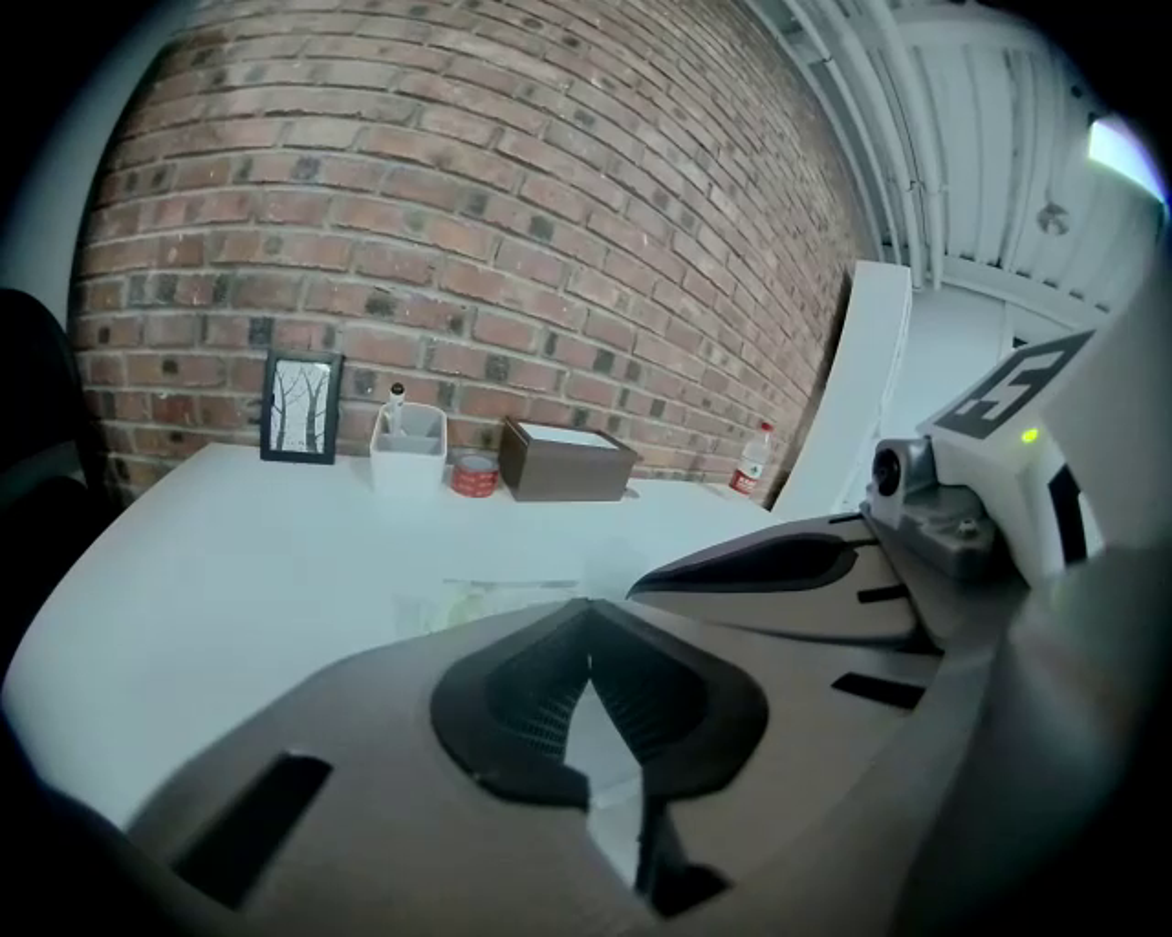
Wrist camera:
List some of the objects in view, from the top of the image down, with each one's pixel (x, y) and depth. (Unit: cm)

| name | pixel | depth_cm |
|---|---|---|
| plastic bottle with red label | [757, 451] | 63.2 |
| white plastic container | [411, 463] | 29.3 |
| brown tissue box | [535, 467] | 37.5 |

